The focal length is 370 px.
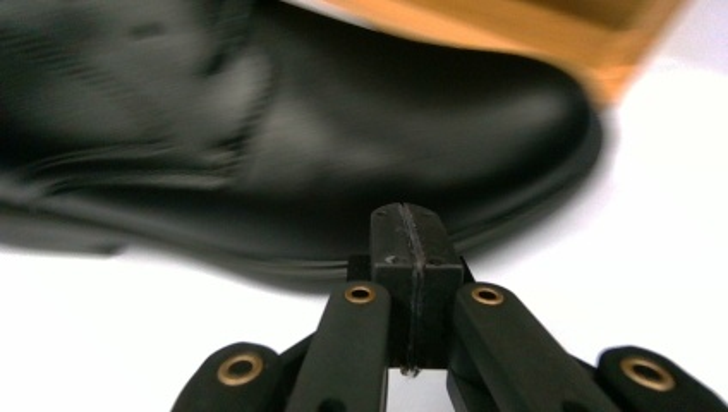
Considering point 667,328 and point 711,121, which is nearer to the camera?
point 667,328

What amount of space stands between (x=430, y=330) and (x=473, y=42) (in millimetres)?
203

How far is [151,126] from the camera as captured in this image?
0.483ft

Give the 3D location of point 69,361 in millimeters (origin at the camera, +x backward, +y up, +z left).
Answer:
(-144, -60, 114)

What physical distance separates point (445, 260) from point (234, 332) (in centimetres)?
10.5

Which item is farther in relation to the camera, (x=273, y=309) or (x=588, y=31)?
(x=588, y=31)

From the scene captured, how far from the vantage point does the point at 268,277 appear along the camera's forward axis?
15.3 cm

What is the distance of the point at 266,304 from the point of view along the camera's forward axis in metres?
0.151

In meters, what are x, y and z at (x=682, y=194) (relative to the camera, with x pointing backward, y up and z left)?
(-0.164, 0.005, -0.141)

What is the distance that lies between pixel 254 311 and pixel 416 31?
194mm

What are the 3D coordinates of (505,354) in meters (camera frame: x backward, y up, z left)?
(-0.054, -0.022, -0.021)

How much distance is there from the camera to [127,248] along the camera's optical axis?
0.170 m

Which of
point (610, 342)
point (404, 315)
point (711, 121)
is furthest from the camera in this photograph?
point (711, 121)

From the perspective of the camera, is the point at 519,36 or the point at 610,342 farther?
the point at 519,36

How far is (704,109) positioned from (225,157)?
23.6cm

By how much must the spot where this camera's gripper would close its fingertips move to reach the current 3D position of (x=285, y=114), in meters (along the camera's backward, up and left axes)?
(-0.034, 0.042, 0.039)

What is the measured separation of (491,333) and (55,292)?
0.607 feet

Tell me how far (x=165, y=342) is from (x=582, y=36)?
0.897 feet

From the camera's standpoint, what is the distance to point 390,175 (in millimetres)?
132

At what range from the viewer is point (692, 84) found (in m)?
0.202

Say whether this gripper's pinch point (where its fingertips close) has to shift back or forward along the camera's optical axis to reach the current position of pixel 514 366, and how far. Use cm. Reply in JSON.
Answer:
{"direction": "back", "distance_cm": 6.0}

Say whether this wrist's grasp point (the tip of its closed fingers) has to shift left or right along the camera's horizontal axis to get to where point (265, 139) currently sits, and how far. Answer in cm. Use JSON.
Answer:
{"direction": "left", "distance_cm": 4.7}

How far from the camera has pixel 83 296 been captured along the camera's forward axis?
159mm

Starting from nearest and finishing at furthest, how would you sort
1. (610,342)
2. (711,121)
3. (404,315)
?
(404,315)
(610,342)
(711,121)

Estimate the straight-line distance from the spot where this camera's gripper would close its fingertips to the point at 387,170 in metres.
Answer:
0.028

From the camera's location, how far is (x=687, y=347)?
0.431ft

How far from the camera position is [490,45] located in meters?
0.224
